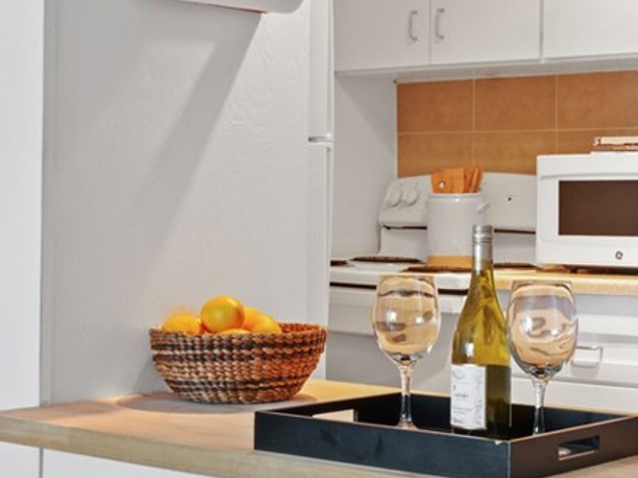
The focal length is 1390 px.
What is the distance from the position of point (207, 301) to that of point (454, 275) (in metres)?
1.67

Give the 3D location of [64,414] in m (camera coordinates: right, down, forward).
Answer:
(-0.36, 0.25, 2.01)

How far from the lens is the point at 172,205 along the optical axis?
7.47ft

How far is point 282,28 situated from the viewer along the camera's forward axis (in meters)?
2.45

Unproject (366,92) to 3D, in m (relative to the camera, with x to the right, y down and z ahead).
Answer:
(0.16, -0.48, 4.58)

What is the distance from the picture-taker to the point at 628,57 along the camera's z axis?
3749 mm

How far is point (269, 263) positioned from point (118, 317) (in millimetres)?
337

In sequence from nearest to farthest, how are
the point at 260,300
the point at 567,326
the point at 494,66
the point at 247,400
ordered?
1. the point at 567,326
2. the point at 247,400
3. the point at 260,300
4. the point at 494,66

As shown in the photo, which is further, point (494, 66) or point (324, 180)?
point (494, 66)

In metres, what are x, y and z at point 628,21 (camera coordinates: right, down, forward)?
(0.84, -0.59, 3.71)

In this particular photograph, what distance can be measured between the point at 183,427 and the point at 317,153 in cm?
82

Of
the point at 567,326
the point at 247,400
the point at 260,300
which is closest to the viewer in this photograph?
the point at 567,326

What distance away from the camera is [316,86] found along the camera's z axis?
8.51 ft

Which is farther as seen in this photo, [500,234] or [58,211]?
[500,234]

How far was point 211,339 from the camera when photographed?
2018mm

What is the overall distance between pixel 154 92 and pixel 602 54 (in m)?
1.87

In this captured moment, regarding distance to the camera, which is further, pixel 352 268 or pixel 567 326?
pixel 352 268

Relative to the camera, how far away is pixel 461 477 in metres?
1.48

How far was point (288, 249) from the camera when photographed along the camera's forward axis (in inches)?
97.2

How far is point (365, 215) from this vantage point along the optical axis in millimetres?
4591

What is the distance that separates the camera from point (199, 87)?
2320 millimetres

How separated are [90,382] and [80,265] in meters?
0.18

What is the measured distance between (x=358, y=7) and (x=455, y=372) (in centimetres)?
296
